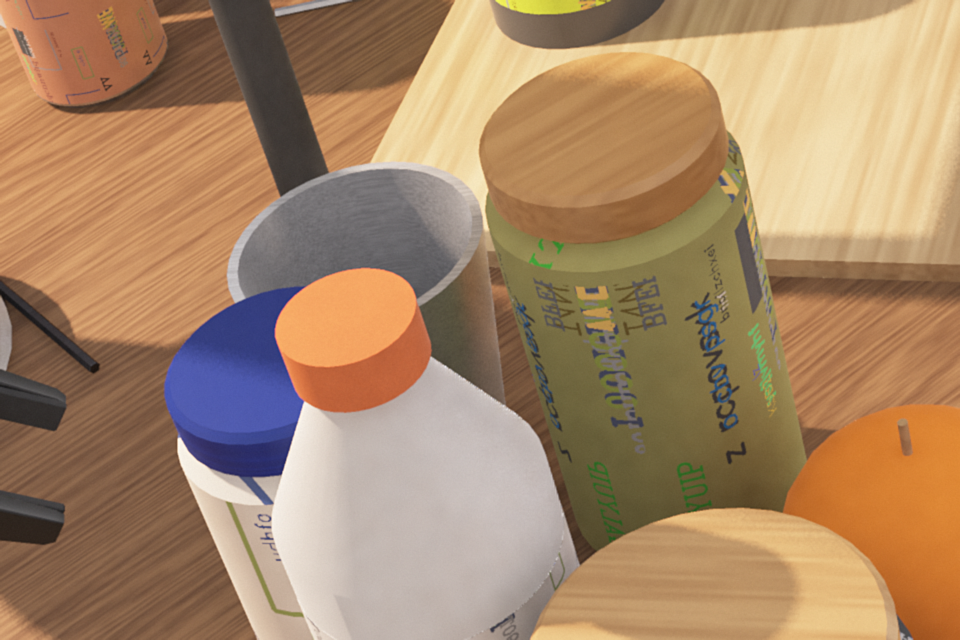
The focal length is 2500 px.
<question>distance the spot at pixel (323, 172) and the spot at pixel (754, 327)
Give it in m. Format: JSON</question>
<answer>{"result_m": 0.202}</answer>
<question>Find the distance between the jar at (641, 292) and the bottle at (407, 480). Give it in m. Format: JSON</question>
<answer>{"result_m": 0.107}</answer>
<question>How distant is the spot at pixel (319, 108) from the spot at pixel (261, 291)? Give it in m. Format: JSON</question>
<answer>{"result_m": 0.191}</answer>
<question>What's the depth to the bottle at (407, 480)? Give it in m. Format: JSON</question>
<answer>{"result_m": 0.519}</answer>
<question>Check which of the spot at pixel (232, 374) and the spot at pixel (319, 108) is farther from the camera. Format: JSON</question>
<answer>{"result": "spot at pixel (319, 108)"}</answer>
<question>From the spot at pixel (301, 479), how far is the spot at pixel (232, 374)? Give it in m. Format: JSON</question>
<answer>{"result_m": 0.078}</answer>
